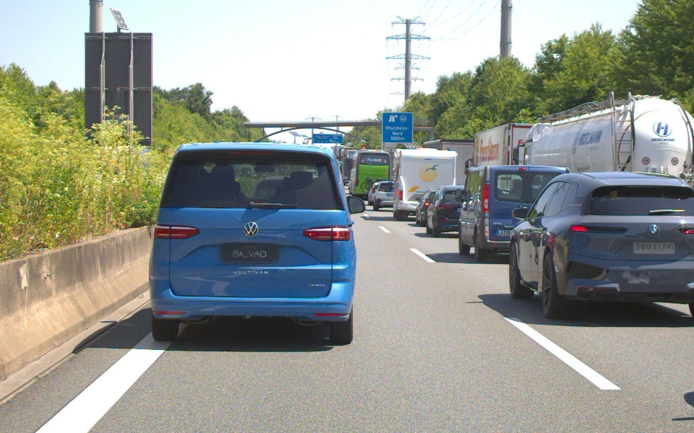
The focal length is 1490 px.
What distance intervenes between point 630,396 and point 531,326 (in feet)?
17.2

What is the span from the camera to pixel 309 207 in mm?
13051

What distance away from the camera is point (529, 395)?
35.7 ft

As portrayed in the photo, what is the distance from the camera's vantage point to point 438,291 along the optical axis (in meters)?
20.7

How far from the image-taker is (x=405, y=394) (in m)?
10.7

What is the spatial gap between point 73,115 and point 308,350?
6.10 meters

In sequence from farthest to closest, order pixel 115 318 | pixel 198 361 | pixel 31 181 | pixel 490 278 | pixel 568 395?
1. pixel 490 278
2. pixel 115 318
3. pixel 31 181
4. pixel 198 361
5. pixel 568 395

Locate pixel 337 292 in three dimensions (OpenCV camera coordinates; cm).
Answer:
(-9, 66, 1311)

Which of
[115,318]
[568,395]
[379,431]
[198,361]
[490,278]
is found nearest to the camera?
[379,431]

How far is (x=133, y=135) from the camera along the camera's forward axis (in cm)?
2312

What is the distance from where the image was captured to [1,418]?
9528 mm

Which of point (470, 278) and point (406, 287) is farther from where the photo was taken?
point (470, 278)

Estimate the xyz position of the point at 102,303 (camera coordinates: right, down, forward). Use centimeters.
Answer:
(-268, 95, 1636)

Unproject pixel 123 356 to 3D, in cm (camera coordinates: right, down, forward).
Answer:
(-190, 118, 1266)

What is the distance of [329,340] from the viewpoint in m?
13.0

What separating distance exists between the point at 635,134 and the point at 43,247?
23609 mm

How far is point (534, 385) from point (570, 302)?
526cm

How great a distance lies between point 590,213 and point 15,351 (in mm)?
6933

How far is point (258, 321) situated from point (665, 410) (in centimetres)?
419

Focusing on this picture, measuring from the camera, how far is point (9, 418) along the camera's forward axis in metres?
9.40

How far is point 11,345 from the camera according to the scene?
11.9 meters

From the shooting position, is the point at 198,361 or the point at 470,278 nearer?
the point at 198,361
